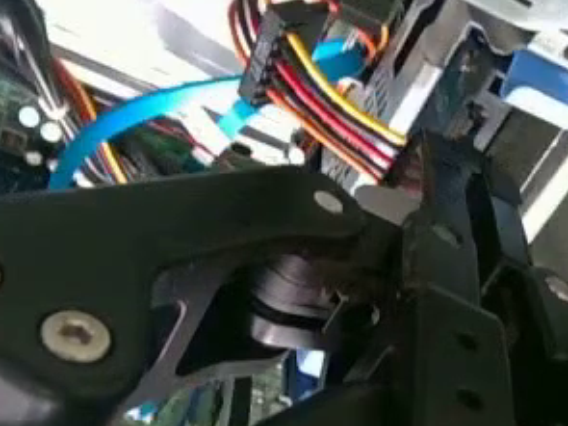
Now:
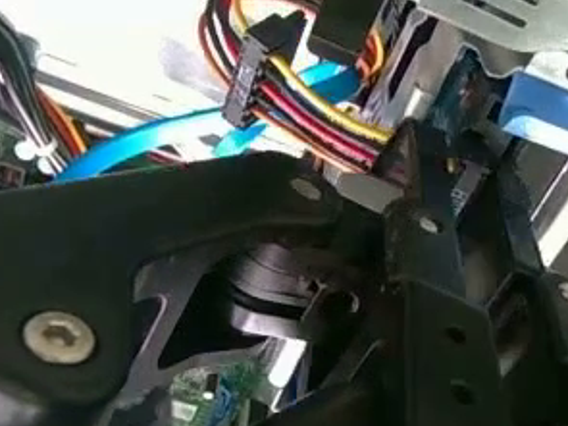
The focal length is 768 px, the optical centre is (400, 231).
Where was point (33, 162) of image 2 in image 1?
[36, 129]
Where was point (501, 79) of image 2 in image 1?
[504, 56]
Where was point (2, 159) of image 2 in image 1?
[6, 124]
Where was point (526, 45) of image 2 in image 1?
[531, 24]
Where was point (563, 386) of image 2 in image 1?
on the gripper
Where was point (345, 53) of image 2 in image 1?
[371, 22]
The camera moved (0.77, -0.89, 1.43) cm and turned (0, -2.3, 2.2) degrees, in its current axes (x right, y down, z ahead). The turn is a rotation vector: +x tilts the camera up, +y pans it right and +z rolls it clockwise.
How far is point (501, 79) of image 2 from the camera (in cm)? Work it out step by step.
Match in image 1: (504, 56)
Lens distortion: small
With the camera's turn undone = (504, 56) rotated by (0, 2.3, -2.2) degrees = (529, 50)
Shift in y = 50 - 79 = -29 px
Pixels from centre = 50 - 231 = -181 px
Depth = (focal length · move down - pixels from centre · move ahead) / shift = (768 · (-0.89) - (-181) · 1.43) / (-29) = (-683.52 - (-258.83)) / (-29) = -424.69 / (-29) = 14.6 cm
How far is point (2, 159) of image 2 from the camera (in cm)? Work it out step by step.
Match in image 1: (6, 124)
Lens distortion: small
With the camera's turn undone = (6, 124) rotated by (0, 2.3, -2.2) degrees = (40, 140)
Shift in x = 40 - 2 = 38 px
Pixels from centre = 40 - 400 = -360 px
Depth = (focal length · move right - pixels from centre · move ahead) / shift = (768 · 0.77 - (-360) · 1.43) / 38 = (591.36 - (-514.8)) / 38 = 1106.16 / 38 = 29.1 cm
